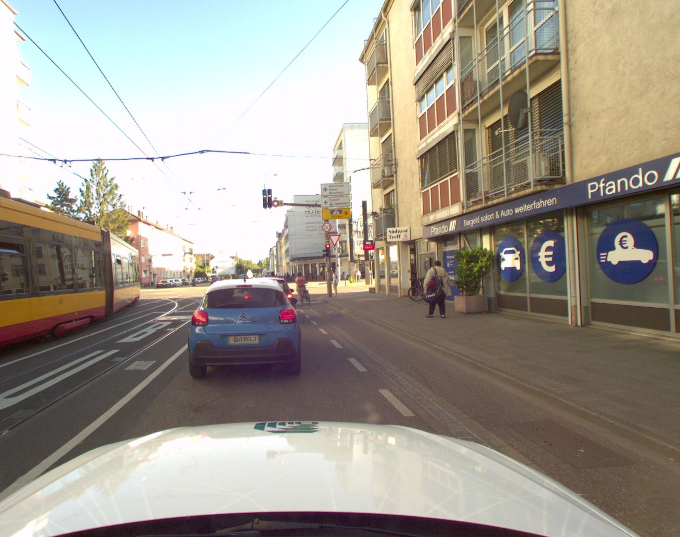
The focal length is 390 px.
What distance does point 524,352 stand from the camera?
6.83m

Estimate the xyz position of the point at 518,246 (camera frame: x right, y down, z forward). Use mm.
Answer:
(4510, -568, 11139)

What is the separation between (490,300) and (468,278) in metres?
0.99

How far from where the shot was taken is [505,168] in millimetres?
10274

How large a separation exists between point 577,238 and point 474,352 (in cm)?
386

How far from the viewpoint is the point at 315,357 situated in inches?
288

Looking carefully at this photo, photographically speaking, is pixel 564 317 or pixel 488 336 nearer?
pixel 488 336

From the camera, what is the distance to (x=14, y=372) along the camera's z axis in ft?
19.3

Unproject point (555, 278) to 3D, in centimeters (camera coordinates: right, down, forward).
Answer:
(479, 22, 989)

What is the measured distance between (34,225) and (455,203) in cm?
1153

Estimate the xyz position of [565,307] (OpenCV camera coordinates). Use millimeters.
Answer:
(4855, 866, 9620)

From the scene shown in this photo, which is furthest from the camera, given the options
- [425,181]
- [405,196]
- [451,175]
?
[405,196]

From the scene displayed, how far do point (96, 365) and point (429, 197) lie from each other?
38.7 ft

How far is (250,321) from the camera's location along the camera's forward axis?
557cm

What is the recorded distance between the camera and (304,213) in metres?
74.0

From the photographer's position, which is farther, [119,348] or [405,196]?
[405,196]

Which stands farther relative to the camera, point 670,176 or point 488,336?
point 488,336

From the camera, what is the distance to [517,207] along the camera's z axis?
10.2 meters

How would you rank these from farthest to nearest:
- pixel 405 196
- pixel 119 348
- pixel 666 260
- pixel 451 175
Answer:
pixel 405 196 → pixel 451 175 → pixel 119 348 → pixel 666 260

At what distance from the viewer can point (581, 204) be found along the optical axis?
8824mm

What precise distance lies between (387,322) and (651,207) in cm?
671

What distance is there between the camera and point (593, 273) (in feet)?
29.4

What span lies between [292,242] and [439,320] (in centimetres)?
6433
